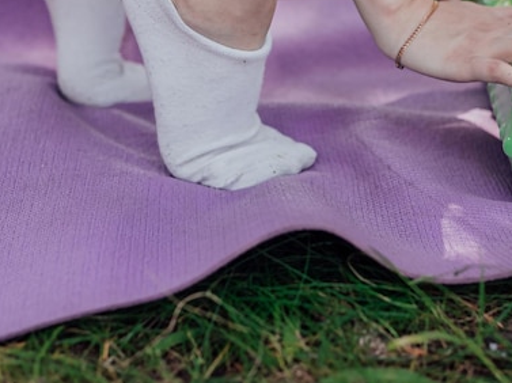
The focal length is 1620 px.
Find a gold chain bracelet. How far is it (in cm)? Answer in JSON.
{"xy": [414, 34], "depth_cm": 135.8}
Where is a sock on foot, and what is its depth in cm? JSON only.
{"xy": [204, 93], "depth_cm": 128.8}
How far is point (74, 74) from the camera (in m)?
1.477
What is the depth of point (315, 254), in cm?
123.3
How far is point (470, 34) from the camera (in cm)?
135.5
